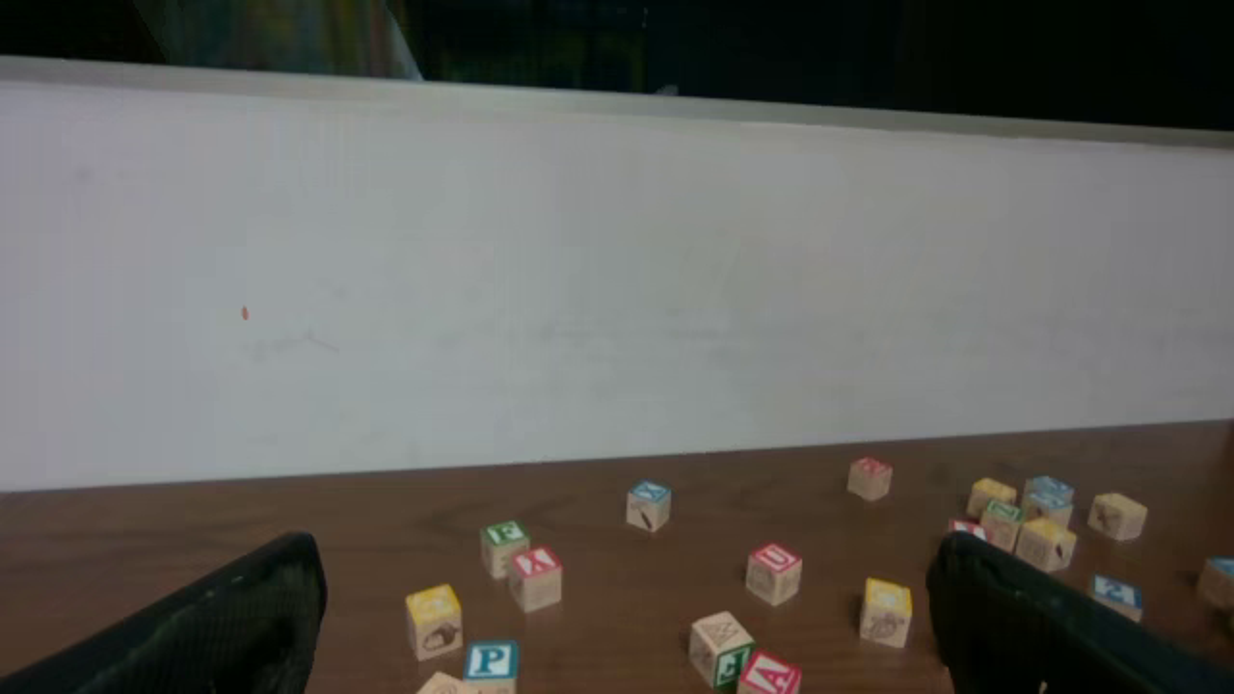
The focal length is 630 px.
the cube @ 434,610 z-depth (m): 0.410
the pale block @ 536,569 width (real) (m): 0.041
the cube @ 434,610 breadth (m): 0.032
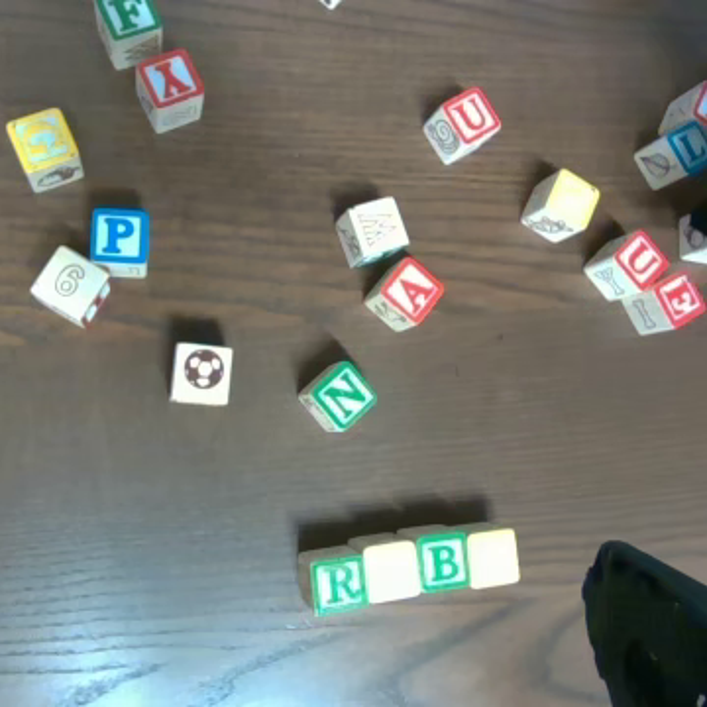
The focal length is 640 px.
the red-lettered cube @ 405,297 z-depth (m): 0.366
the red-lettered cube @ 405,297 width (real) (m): 0.039
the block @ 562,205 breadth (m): 0.039
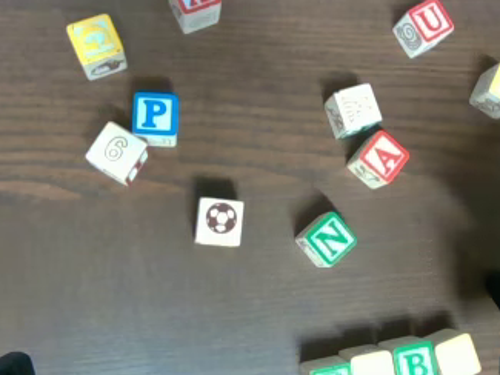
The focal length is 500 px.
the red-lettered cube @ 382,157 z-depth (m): 0.367
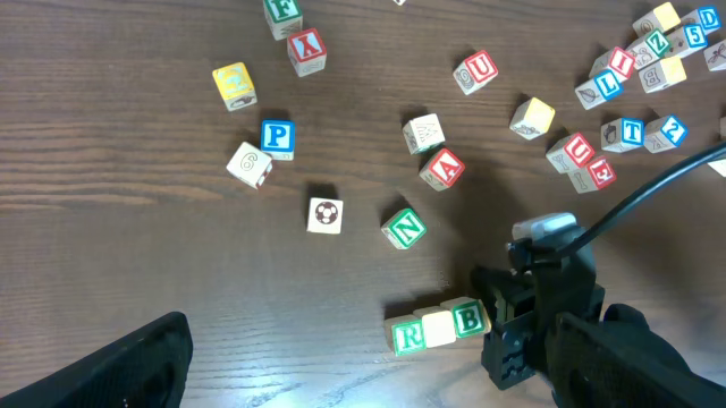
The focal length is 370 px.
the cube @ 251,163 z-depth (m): 0.333
